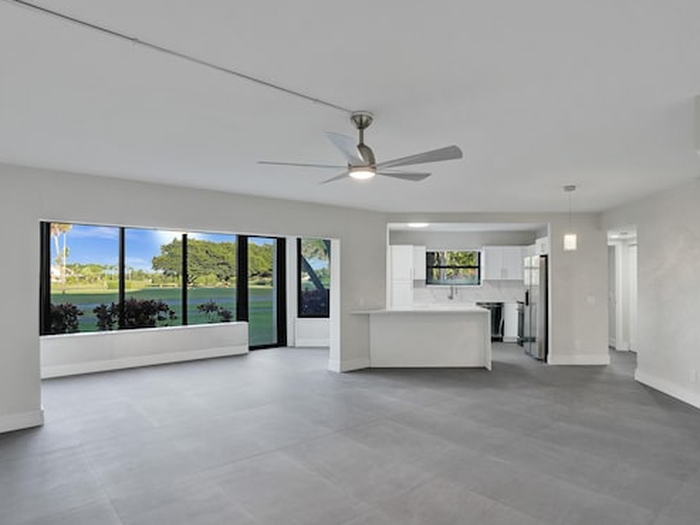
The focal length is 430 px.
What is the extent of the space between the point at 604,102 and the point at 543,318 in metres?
5.16

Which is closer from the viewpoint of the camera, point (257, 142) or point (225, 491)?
point (225, 491)

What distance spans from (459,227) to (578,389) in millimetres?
4096

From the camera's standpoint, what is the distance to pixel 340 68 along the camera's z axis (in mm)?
2276

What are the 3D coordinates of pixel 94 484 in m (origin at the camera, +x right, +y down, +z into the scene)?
(-1.78, 1.56, 3.06)

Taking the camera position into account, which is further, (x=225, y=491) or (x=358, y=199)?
(x=358, y=199)

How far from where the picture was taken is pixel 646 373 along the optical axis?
5.42m

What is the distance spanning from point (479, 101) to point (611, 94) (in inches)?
30.3

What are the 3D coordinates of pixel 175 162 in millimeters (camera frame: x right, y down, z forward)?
(-1633, -940, 4180)

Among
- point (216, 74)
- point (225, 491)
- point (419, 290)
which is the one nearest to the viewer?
point (216, 74)

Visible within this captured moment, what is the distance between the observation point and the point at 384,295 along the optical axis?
7.02 m

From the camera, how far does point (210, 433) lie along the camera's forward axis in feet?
13.1

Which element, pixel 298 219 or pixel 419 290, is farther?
pixel 419 290

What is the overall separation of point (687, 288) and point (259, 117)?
16.2 feet

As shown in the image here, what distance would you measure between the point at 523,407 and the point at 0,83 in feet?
16.5

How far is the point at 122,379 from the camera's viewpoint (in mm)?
6257

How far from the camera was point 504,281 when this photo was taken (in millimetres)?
9350

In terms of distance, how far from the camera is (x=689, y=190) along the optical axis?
15.2 feet

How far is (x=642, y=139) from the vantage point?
3.24 meters

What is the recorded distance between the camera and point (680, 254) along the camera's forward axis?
4739 mm

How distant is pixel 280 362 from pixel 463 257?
15.6 feet

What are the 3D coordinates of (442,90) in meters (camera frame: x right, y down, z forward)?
(0.55, -1.01, 2.49)

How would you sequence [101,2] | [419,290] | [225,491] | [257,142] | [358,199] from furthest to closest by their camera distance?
1. [419,290]
2. [358,199]
3. [257,142]
4. [225,491]
5. [101,2]
